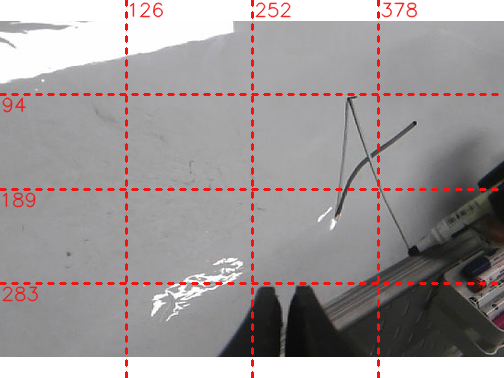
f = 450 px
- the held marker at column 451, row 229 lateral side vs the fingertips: right
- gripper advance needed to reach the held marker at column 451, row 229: 0.196 m
